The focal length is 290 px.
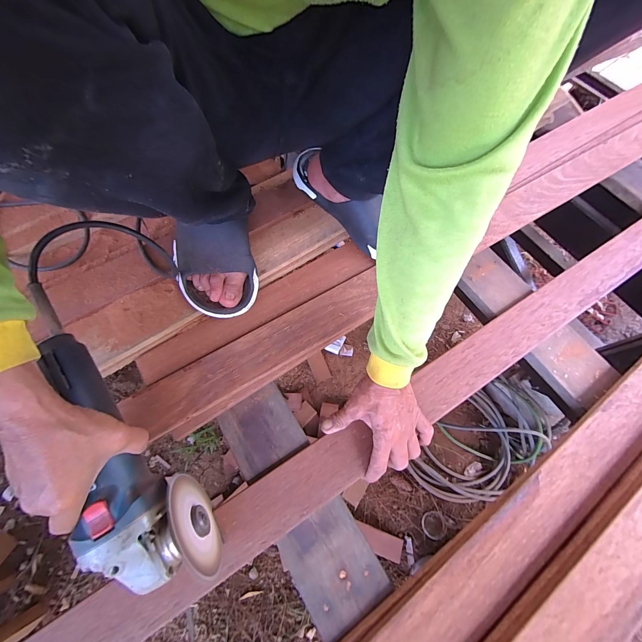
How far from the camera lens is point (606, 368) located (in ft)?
1.43

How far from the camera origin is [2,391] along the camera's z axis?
218mm

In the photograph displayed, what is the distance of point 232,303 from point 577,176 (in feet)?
2.23

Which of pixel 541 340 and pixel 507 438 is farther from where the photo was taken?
pixel 507 438

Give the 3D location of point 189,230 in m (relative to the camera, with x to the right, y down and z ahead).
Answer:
(-0.178, -0.123, 0.390)

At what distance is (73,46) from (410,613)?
47.8cm

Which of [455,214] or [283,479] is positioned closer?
[455,214]

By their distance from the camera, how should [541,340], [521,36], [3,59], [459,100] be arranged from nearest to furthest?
1. [3,59]
2. [521,36]
3. [459,100]
4. [541,340]

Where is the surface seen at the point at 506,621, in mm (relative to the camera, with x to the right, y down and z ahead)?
(187, 303, 290)

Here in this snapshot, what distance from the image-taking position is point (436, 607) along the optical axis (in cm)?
30.0

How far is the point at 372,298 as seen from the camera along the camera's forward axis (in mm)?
435

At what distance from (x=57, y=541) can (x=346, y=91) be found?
1597 millimetres

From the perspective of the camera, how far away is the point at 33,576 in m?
1.01

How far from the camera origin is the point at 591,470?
35.4cm

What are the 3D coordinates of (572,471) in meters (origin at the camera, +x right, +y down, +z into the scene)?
(0.309, 0.184, 0.353)

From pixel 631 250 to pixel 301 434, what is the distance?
643 mm

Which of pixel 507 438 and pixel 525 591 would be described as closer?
pixel 525 591

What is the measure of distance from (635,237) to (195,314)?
76.1cm

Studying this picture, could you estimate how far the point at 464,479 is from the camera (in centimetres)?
103.0

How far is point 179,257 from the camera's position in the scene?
400mm

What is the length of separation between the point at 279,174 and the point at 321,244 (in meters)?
0.17

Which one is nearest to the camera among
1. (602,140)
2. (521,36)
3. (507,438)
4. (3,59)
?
(3,59)

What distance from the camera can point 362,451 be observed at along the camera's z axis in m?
0.37
